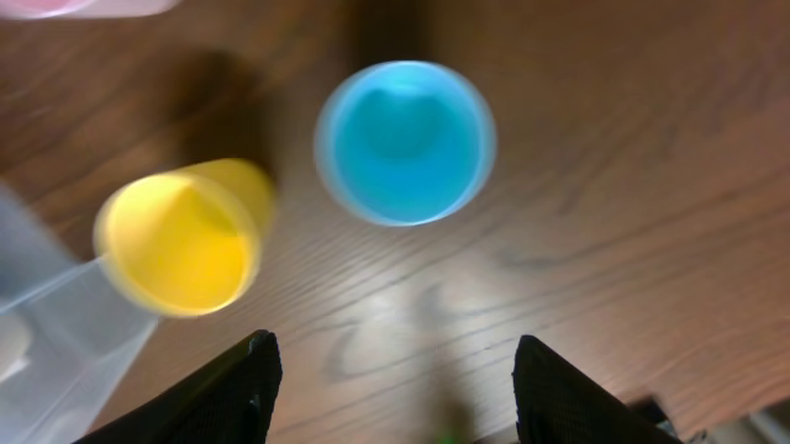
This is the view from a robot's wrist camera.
**Checking: how far is the blue bowl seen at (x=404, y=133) from my camera right now in centimeters? Round it. Use a full sentence.**
Along the camera's viewing axis, the blue bowl is 26 cm out.

**For the yellow cup, what's the left/right correction for the gripper in centimeters? Round it. Use a full sentence.**
Seen from the wrist camera, the yellow cup is offset from the fingertips by 13 cm left.

**In the hand cam, gripper up or down to aim squarely at the blue bowl? Use a full sentence.**
In the camera picture, the jaws need to travel toward the blue bowl by going up.

